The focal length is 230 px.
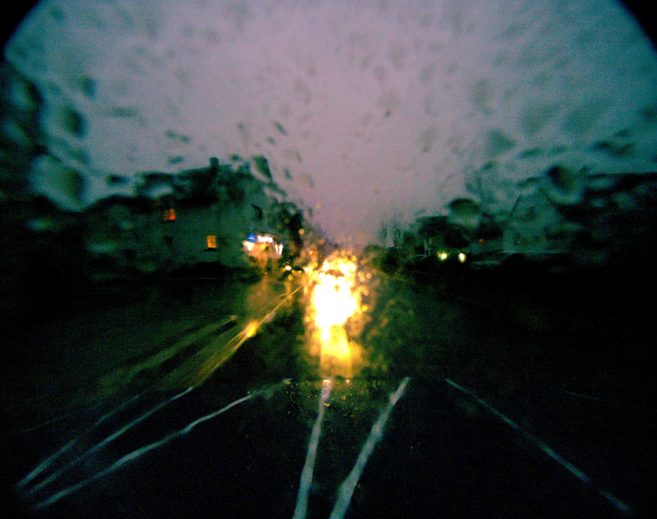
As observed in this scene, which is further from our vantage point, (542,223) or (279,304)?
(542,223)

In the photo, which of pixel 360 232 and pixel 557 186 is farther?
pixel 360 232

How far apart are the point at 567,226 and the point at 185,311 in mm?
27701

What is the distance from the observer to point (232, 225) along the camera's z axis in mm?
17556

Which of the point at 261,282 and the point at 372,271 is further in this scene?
the point at 372,271

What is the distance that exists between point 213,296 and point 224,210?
962cm

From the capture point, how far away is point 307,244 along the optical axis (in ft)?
166

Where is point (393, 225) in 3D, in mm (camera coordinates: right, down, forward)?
(6424, -3712, 23206)

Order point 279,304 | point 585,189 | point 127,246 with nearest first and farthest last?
point 279,304 < point 127,246 < point 585,189

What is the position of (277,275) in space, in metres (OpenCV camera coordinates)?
(-4.85, 1.22, 21.38)

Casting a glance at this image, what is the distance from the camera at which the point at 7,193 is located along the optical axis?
499 cm

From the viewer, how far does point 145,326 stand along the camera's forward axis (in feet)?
19.5

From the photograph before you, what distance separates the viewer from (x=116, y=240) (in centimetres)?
2047

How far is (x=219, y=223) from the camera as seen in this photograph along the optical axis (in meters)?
17.8

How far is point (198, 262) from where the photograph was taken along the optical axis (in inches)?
758

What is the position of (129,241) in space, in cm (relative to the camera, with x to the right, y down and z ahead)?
(-1746, -183, 2008)

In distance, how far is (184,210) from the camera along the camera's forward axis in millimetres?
18683

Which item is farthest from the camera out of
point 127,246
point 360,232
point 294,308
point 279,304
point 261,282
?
point 360,232

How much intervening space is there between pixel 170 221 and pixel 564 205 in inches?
1355

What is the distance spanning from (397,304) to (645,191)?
98.2ft

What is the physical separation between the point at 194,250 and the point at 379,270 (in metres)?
19.1

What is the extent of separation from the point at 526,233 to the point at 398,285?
1898cm

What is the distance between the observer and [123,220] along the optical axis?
66.2 feet
